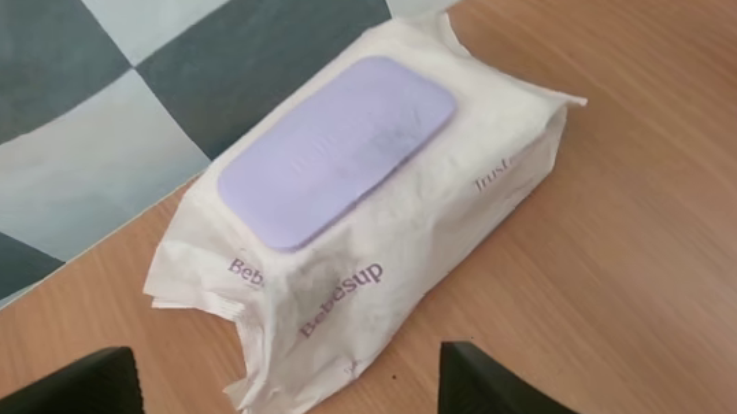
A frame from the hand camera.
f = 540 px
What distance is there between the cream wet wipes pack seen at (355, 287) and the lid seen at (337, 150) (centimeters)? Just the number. 6.2
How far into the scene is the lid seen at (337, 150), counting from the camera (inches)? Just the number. 9.5
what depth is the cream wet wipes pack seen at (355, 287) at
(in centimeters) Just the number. 24.4
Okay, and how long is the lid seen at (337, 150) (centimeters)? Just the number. 11.0
